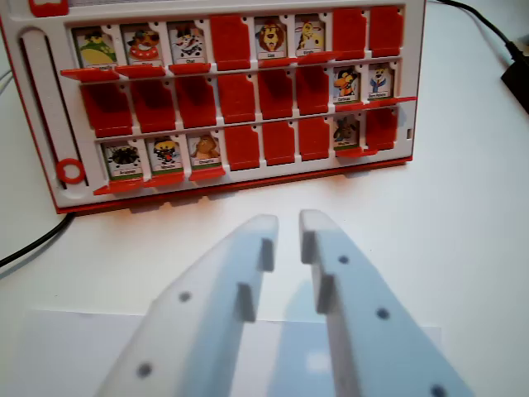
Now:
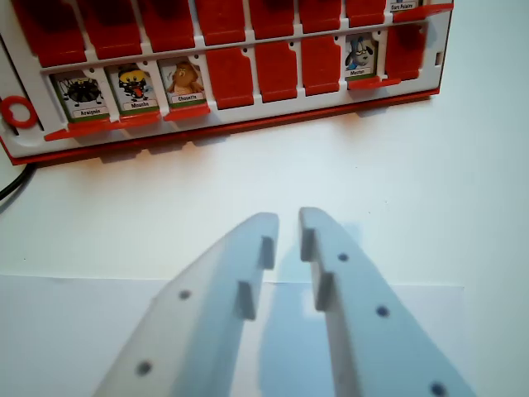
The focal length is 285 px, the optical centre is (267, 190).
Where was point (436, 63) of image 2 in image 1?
[408, 137]
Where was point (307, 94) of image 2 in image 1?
[302, 160]
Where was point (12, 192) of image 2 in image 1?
[52, 236]
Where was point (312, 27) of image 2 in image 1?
[307, 111]
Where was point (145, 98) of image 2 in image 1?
[173, 161]
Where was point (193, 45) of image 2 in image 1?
[214, 124]
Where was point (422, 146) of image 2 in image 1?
[401, 203]
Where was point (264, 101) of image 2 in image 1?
[268, 164]
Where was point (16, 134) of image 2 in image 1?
[65, 188]
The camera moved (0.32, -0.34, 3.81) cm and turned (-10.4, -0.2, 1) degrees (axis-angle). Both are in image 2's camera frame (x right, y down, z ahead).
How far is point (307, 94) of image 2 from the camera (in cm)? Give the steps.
Match in image 1: (302, 160)
Lens distortion: small
Corrected for the turn = (302, 160) rotated by (10.4, 0.2, -1) degrees = (303, 105)
Shift in y = 105 - 94 = 11 px
Pixels from centre = 105 - 190 = -85 px
Depth = (focal length * move down - pixels from centre * move ahead) / shift = (285 * (-0.34) - (-85) * 3.81) / 11 = (-96.9 - (-323.85)) / 11 = 226.95 / 11 = 20.6 cm
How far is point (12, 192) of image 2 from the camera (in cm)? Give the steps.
Match in image 1: (52, 236)
Lens distortion: small
Corrected for the turn = (52, 236) rotated by (10.4, 0.2, -1) degrees = (57, 187)
Shift in x = 57 - 12 = 45 px
Pixels from centre = 57 - 267 = -210 px
Depth = (focal length * move right - pixels from centre * move ahead) / shift = (285 * 0.32 - (-210) * 3.81) / 45 = (91.2 - (-800.1)) / 45 = 891.3 / 45 = 19.8 cm
